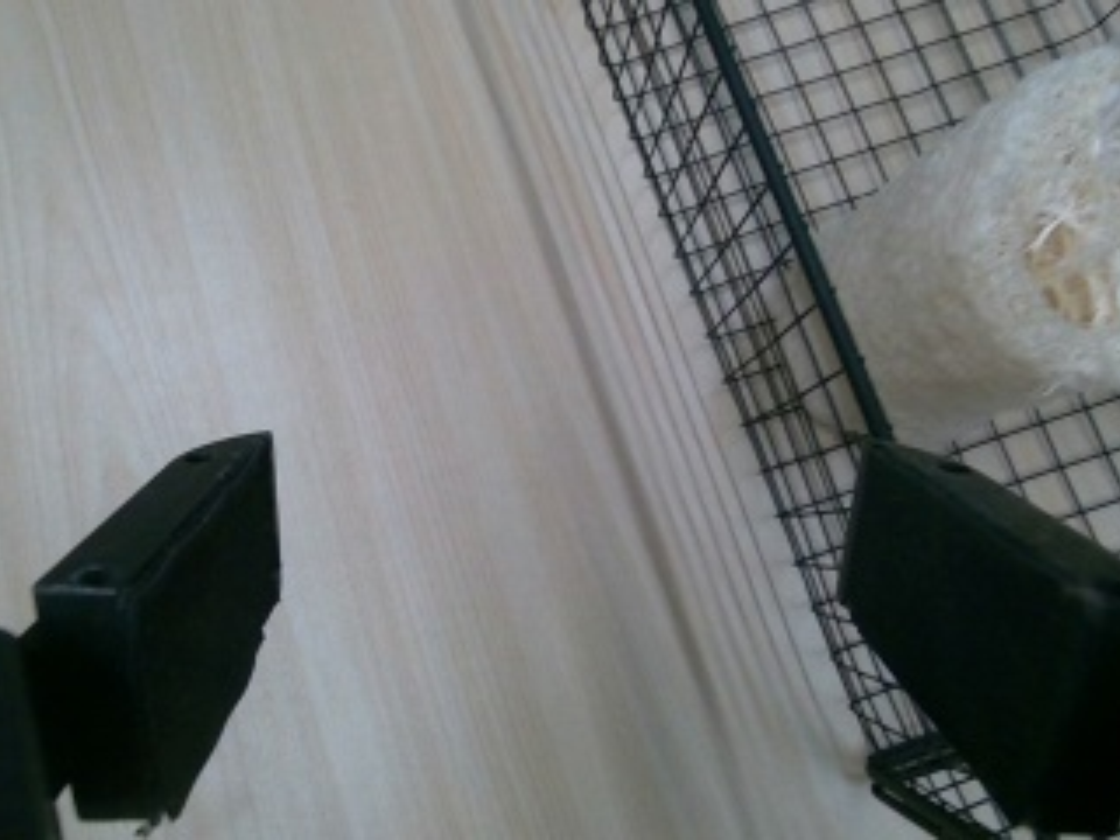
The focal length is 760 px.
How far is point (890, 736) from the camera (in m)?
0.200
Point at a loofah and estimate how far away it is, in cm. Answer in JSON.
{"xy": [1030, 260], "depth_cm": 13.8}
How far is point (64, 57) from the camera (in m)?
0.240
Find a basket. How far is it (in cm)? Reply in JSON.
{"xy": [789, 96], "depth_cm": 23.2}
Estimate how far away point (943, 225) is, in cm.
14.3
